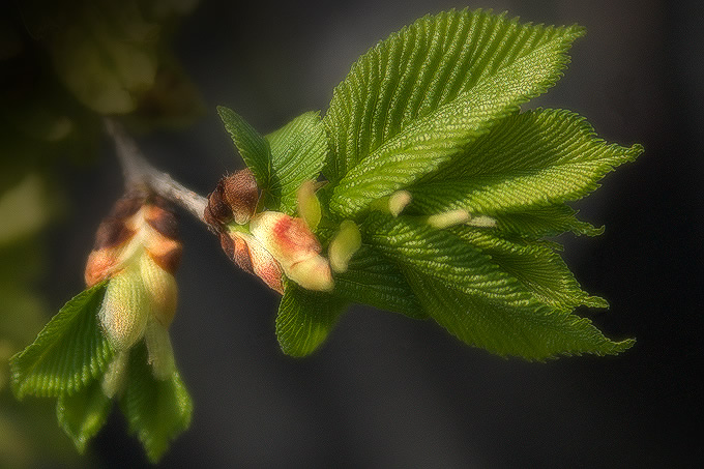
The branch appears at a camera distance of 5 in.
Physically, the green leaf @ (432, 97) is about 1 in in length.
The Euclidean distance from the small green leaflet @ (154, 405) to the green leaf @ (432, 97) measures 2 in.
